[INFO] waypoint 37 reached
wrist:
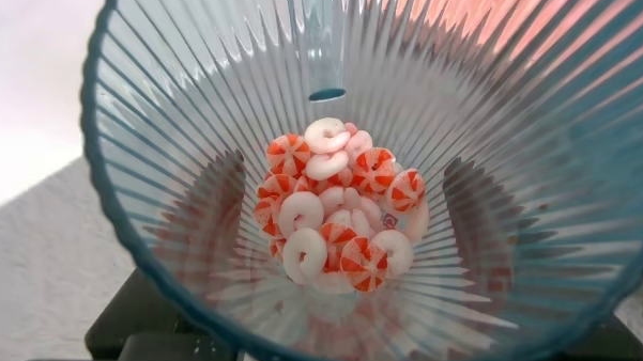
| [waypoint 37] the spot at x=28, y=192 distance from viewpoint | 0.40 m |
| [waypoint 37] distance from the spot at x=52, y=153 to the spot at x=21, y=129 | 0.04 m |
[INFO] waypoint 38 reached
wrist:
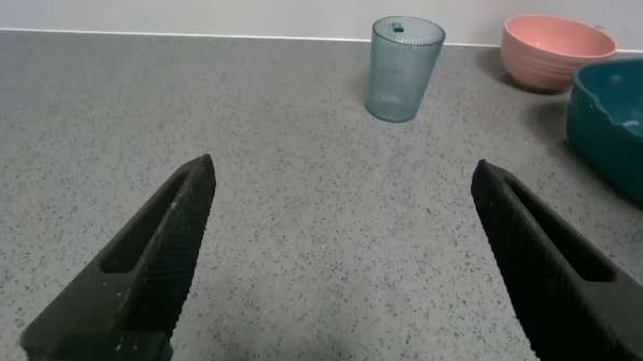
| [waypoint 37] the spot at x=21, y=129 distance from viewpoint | 0.34 m |
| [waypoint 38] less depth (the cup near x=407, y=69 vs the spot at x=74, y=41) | the cup near x=407, y=69 |
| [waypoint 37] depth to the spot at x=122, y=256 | 0.33 m |
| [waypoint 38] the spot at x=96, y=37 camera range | 0.60 m |
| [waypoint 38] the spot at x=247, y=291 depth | 0.28 m |
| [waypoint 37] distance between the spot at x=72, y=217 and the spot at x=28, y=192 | 0.09 m |
